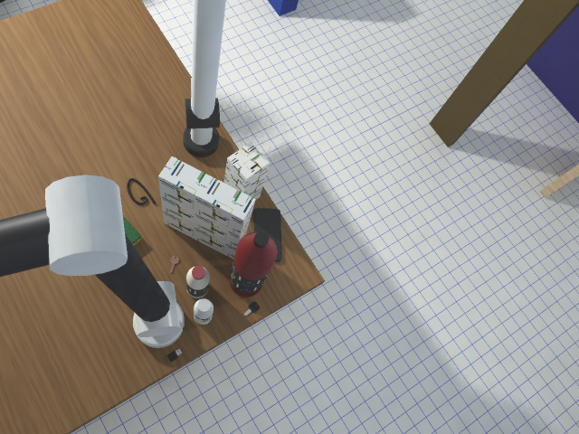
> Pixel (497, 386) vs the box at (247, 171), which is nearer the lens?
The box at (247, 171).
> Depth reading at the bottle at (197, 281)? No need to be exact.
Approx. 120 centimetres.
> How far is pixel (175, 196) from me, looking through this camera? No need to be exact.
Approx. 117 centimetres.
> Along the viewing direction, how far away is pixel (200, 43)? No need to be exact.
Approx. 102 centimetres.
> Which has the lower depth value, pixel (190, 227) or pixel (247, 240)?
Pixel (247, 240).
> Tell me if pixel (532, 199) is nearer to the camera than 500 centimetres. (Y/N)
Y.
